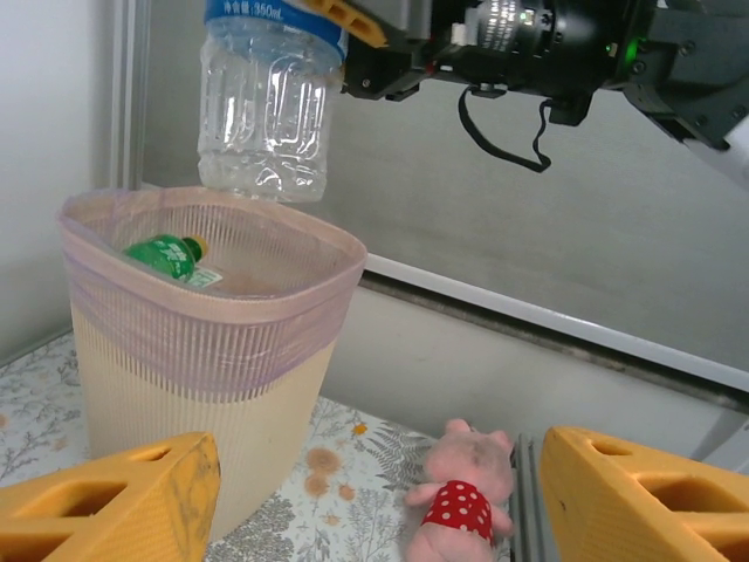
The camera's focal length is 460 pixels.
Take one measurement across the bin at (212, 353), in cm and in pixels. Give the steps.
True span ≈ 25.1 cm
Edge pixels: (71, 311), (318, 396)
Apparent span = √((318 - 71)² + (396 - 311)²) = 261 px
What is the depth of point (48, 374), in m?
0.63
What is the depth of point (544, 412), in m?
0.78
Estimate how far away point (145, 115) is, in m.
0.74
